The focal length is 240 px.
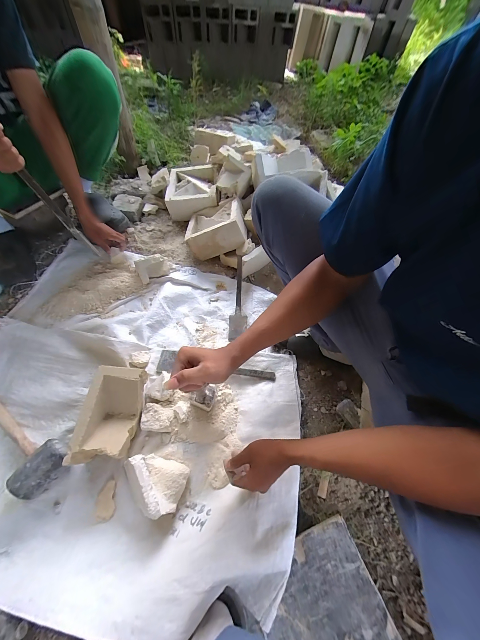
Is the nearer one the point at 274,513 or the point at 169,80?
the point at 274,513

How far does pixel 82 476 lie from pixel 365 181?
748 mm

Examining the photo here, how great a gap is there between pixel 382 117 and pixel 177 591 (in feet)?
7.786

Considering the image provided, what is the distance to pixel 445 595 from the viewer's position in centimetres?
24.2

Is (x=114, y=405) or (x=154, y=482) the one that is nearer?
(x=154, y=482)

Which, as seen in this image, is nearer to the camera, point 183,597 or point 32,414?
point 183,597

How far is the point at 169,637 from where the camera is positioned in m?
0.349

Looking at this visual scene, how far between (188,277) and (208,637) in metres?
0.783

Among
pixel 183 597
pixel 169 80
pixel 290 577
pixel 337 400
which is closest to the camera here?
pixel 183 597

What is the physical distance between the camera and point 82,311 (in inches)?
28.51

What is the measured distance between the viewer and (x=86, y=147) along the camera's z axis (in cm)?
73.6

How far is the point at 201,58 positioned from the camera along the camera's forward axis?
1436 mm

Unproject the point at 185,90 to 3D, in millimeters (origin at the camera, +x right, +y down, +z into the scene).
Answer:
(-327, -1377, 1427)

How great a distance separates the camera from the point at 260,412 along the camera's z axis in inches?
23.46

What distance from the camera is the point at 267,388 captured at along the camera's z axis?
0.634 metres

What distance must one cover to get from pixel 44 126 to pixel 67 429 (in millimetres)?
762

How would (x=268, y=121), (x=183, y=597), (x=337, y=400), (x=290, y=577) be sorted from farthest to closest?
(x=268, y=121) → (x=337, y=400) → (x=290, y=577) → (x=183, y=597)

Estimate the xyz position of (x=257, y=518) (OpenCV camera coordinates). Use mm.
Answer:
(34, 380, 455)

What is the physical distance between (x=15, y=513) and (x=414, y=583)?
2.624ft

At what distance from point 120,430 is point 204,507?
0.242 m

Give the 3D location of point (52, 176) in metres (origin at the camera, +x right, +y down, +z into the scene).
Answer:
(-0.622, -0.476, 0.786)

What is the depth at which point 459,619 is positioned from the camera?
0.226 meters

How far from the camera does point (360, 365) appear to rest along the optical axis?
0.451 meters
